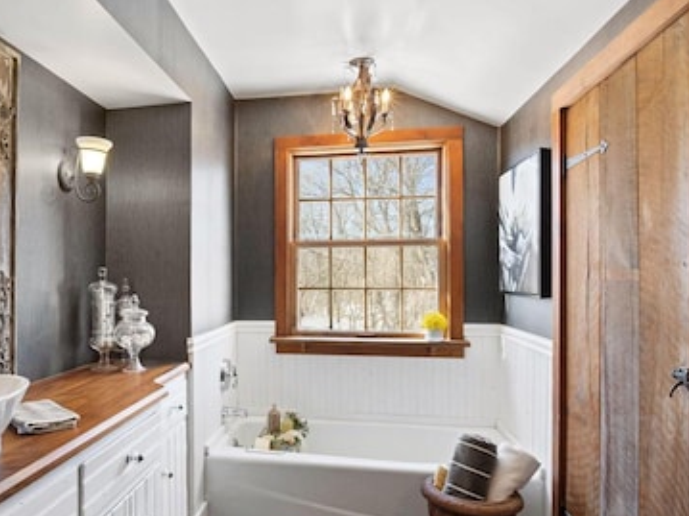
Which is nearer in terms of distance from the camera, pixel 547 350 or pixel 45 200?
pixel 45 200

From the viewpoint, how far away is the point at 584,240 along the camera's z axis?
2433 mm

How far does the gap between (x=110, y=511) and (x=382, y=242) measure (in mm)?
2536

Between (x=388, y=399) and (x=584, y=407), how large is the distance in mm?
1388

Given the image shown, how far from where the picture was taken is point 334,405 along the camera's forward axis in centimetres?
357

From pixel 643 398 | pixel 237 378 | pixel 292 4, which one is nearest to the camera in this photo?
pixel 643 398

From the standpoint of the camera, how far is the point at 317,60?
304cm

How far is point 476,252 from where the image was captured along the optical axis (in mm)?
3634

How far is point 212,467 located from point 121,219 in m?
1.41

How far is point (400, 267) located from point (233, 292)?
3.74ft

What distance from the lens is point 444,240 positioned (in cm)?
365

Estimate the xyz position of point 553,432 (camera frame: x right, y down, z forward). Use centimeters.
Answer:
(91, 80, 261)

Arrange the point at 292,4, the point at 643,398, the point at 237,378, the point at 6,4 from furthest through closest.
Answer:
1. the point at 237,378
2. the point at 292,4
3. the point at 643,398
4. the point at 6,4

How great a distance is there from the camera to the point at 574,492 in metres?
2.47

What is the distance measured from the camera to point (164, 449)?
2.02 m

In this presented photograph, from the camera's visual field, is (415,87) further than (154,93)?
Yes

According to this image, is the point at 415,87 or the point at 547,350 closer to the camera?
the point at 547,350

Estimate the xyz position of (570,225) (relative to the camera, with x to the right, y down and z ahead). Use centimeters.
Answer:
(95, -14, 257)

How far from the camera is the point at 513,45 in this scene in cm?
267

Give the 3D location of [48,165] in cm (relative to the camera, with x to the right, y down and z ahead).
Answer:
(-128, -40, 208)

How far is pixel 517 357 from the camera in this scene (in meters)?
3.27

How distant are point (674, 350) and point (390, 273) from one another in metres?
2.00

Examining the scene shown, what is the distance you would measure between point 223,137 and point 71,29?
1565 mm
